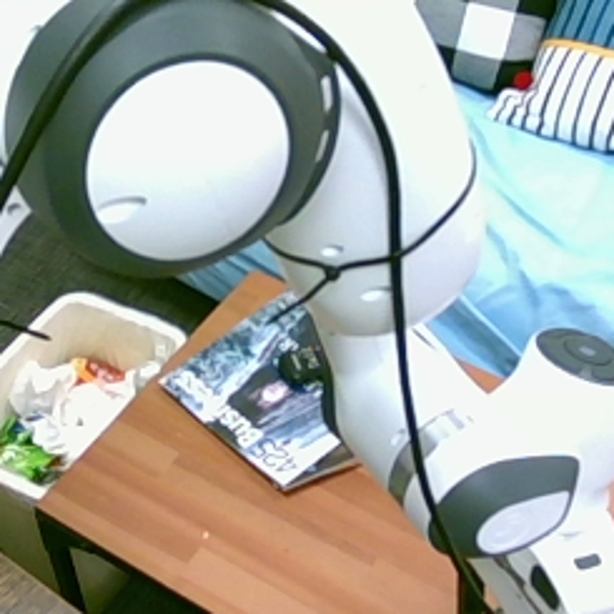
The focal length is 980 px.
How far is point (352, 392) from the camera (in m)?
0.69
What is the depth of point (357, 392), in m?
0.69
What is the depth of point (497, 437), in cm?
62.0
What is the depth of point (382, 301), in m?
0.47
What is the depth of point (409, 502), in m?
0.64
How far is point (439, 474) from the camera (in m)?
0.62
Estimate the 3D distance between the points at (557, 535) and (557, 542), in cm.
0.7
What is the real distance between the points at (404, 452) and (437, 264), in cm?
21.7
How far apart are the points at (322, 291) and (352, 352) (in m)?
0.19
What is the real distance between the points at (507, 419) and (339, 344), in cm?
11.7
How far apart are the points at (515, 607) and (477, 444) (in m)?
0.22
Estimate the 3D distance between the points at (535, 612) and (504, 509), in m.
0.17
